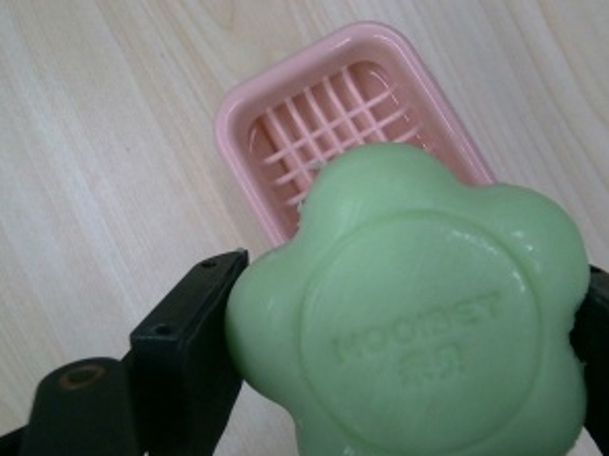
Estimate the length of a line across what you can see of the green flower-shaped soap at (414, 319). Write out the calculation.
Physical span: about 5.8 cm
Opposite edges: (228, 319), (572, 319)
Span in pixels = 572 - 228 = 344 px
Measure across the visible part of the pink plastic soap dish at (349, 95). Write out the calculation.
Physical span: about 8.3 cm
Opposite edges: (248, 198), (440, 92)
Span in pixels = sqrt((440 - 248)^2 + (198 - 92)^2) = 219 px
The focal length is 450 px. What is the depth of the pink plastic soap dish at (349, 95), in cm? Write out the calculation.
Distance from the camera = focal length * physical span / span in pixels = 450 * 8.3 / 219 = 17.1 cm
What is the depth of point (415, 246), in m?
0.066
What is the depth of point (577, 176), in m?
0.202
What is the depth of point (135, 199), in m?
0.198
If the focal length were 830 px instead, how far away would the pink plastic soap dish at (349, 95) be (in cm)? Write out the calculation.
Distance from the camera = focal length * physical span / span in pixels = 830 * 8.3 / 219 = 31.5 cm
